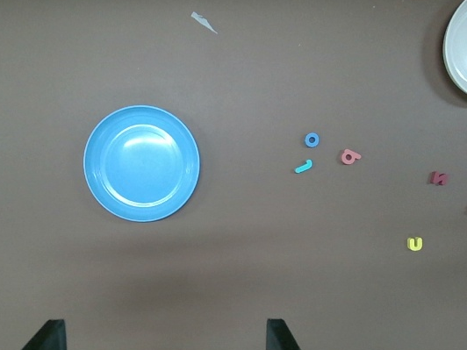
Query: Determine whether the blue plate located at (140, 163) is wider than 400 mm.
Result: No.
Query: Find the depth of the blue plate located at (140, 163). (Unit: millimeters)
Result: 600
